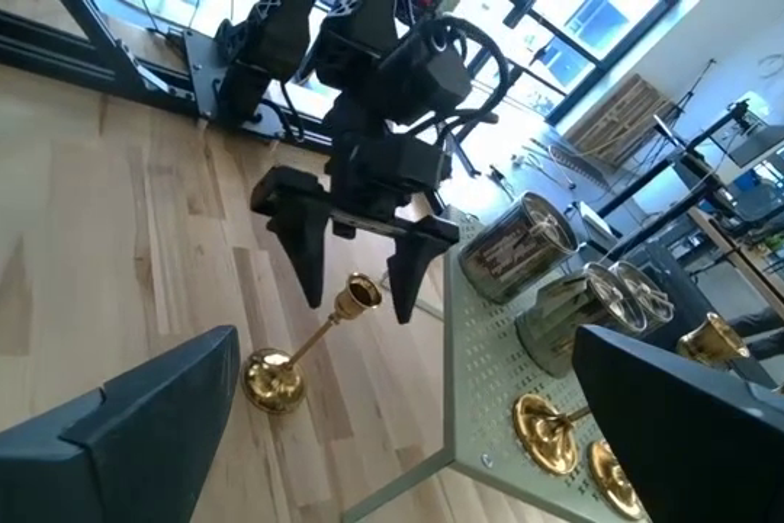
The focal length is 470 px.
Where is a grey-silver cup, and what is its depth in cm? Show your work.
Position in the image: (526, 241)
Edges: (470, 283), (560, 214)
Apparent span = √((560 - 470)² + (283 - 214)²) = 113 px
Physical span ≈ 11.3 cm
Depth = focal length × physical span / apparent span = 470 × 11.3 / 113 = 47.0 cm
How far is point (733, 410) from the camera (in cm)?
6.7
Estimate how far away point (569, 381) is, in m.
0.467
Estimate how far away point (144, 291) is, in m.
0.437
